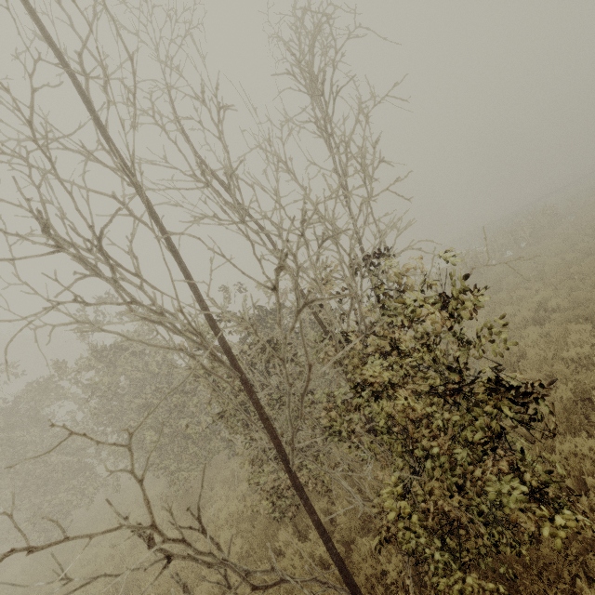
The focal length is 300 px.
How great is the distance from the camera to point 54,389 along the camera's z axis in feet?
35.7

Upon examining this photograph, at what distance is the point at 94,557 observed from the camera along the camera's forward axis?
8.77 metres

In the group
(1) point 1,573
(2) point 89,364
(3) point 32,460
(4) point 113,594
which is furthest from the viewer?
(1) point 1,573

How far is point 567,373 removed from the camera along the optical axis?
5.80m

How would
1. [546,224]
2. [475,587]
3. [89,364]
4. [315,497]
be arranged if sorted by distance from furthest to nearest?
1. [546,224]
2. [89,364]
3. [315,497]
4. [475,587]

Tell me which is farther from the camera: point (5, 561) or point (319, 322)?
point (5, 561)

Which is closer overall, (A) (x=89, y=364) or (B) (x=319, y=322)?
(B) (x=319, y=322)

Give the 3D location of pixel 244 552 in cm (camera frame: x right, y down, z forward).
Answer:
(-106, 514, 599)

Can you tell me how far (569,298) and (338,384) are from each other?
874 centimetres

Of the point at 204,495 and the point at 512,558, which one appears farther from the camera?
the point at 204,495

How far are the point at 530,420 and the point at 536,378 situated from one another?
18.2ft

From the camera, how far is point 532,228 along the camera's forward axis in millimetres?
19344

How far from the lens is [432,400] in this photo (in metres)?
3.63

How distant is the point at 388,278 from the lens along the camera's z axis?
205cm

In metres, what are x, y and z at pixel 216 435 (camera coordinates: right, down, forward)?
(-2.60, 4.42, 9.52)

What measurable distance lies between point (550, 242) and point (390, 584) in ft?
61.7

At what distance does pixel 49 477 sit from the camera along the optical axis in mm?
10773

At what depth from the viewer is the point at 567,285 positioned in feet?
33.7

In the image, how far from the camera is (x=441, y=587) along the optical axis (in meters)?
2.82
